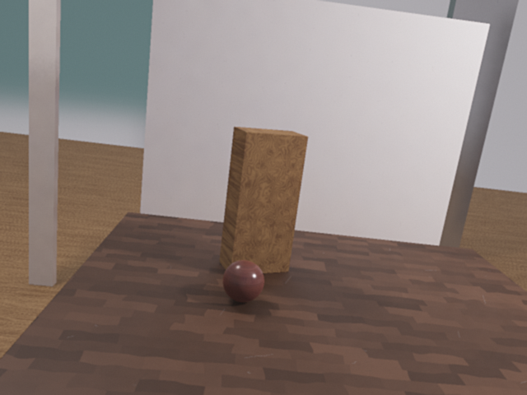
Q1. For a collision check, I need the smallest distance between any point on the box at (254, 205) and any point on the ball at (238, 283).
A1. 4.9 centimeters.

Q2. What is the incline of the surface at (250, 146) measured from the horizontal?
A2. 90°.

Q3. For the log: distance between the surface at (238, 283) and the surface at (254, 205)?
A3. 13.4 centimeters.

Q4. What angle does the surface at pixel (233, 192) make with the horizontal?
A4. 90°.

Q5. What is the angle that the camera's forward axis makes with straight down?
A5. 76°.

